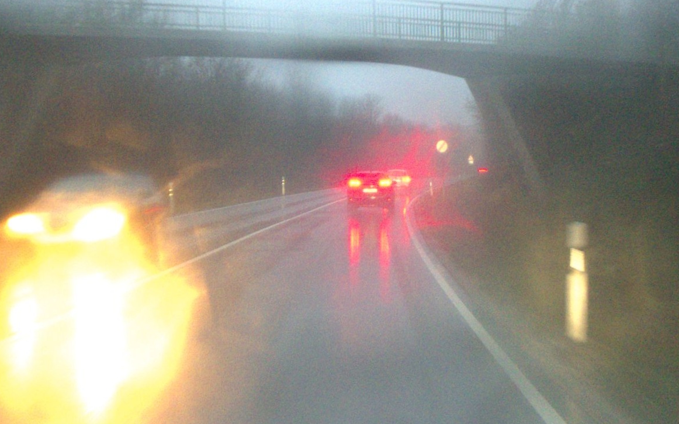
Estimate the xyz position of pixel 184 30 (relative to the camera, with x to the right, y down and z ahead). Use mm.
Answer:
(-4551, -5113, 27727)

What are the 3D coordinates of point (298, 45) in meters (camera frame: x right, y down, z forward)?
(-1.28, -4.94, 29.19)

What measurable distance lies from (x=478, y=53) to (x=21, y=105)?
14.7m

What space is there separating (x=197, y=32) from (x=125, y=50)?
223 centimetres

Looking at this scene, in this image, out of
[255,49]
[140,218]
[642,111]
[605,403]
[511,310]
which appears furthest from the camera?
[642,111]

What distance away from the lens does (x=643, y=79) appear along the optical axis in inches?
1490

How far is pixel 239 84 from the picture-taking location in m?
76.0

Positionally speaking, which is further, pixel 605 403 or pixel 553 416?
pixel 605 403

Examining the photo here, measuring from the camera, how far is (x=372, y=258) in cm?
3411

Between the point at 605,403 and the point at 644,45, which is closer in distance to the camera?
the point at 605,403

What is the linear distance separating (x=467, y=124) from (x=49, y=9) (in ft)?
83.3

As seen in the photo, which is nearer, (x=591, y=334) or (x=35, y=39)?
(x=591, y=334)

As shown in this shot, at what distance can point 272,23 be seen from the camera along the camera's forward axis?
32262 mm

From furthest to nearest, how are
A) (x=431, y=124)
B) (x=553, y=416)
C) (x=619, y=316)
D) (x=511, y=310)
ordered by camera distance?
(x=431, y=124) > (x=511, y=310) > (x=619, y=316) > (x=553, y=416)

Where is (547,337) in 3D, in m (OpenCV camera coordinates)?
(1.99, 1.15, 9.05)

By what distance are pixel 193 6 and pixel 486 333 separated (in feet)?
78.7

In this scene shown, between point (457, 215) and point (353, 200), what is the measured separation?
14.4m

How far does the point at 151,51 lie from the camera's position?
2817cm

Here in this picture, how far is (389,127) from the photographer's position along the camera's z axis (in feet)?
155

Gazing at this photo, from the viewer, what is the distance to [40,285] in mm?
15895

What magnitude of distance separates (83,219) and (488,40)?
751 inches

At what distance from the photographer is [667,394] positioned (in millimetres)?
6771

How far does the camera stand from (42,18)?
26.2 meters
